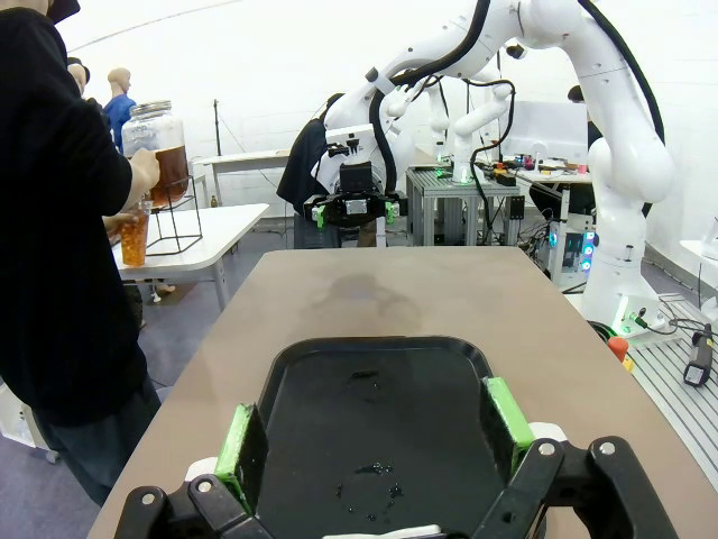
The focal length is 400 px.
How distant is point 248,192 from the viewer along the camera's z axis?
416.5cm

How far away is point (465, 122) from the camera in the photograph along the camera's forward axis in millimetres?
2241

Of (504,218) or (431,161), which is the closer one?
(504,218)

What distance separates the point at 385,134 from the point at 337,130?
10.9 cm

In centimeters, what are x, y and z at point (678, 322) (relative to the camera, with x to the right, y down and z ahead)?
(72.5, 7.3, 74.8)

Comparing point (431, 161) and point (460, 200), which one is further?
point (431, 161)

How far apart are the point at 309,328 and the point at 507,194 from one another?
2.036m

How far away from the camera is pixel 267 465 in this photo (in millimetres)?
360

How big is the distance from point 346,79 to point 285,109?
2.324ft

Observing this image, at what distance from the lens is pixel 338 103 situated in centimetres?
70.2

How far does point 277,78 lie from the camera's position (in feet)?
12.276

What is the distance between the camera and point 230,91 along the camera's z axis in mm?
3750

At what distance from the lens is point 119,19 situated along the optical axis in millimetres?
3140

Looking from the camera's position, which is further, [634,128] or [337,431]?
[634,128]

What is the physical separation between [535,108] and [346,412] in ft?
7.824

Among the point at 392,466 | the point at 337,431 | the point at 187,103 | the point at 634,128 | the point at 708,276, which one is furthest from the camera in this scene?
the point at 187,103

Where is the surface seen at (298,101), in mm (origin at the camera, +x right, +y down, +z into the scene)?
(-720, -1986, 3877)

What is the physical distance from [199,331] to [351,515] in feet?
7.540

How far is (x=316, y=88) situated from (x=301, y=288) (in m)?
3.767

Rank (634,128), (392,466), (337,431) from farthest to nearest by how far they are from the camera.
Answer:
1. (634,128)
2. (337,431)
3. (392,466)

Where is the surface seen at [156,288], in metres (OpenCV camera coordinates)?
(-1.662, -0.029, 2.890)

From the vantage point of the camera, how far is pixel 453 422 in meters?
0.411

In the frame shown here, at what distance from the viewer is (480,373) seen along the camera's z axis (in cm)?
47.6
